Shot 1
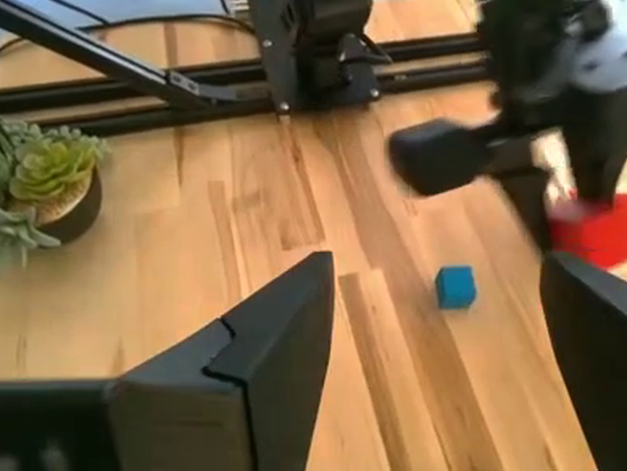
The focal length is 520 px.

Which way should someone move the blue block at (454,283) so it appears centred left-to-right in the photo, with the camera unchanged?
left
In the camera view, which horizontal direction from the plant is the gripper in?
right
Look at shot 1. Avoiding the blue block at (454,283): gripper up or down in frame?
up
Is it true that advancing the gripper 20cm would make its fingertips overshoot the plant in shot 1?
no
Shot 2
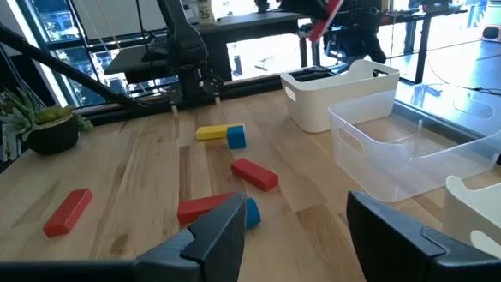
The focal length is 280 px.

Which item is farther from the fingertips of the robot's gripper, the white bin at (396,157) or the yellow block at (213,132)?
yellow block
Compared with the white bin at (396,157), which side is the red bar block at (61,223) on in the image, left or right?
left
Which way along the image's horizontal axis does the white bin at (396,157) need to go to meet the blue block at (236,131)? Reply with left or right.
left
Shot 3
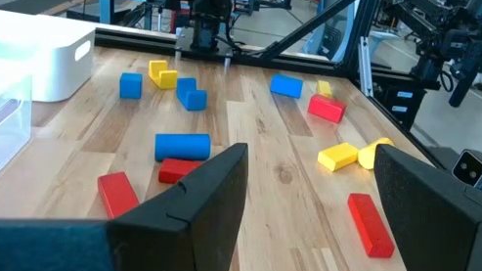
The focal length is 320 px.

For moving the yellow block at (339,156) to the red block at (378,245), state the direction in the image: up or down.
down
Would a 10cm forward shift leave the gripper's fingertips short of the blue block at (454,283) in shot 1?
yes
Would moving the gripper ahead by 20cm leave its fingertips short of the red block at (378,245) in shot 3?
no
